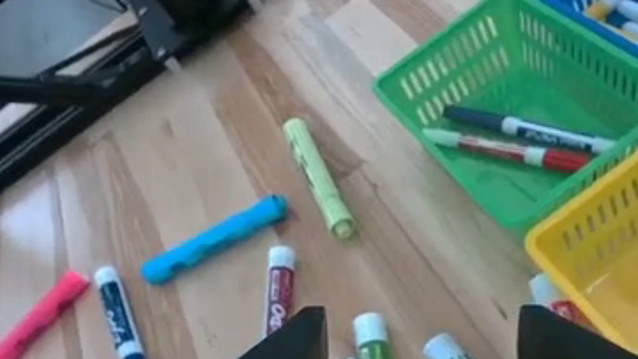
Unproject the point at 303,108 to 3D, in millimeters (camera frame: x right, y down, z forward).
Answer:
(-12, -58, 487)

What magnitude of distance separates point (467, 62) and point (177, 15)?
0.341 metres

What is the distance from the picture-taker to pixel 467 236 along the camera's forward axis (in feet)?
1.124

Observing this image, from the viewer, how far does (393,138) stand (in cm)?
41.9

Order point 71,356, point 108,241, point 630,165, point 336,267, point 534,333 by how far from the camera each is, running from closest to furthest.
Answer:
1. point 534,333
2. point 630,165
3. point 336,267
4. point 71,356
5. point 108,241

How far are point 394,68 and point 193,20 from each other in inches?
12.20

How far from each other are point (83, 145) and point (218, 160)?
0.648 ft

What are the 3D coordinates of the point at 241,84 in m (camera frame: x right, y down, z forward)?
(-0.070, -0.087, 0.550)

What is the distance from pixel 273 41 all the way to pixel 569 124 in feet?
1.012

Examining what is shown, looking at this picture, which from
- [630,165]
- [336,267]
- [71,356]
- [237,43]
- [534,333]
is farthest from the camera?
[237,43]

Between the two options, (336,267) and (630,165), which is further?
(336,267)

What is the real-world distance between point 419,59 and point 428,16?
122 millimetres

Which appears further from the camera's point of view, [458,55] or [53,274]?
[53,274]

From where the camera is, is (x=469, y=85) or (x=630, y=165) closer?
(x=630, y=165)

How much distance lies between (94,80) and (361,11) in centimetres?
29.3

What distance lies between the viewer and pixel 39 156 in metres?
0.640

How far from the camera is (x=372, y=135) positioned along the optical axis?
0.432 meters

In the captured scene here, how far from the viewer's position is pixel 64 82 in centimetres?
61.3

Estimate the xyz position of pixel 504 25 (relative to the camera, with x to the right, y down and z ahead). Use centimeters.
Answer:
(12.5, -10.3, 38.3)

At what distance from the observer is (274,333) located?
9.2 centimetres

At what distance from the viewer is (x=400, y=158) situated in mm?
405

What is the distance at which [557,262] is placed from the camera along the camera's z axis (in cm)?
27.2

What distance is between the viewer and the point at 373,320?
0.323 meters
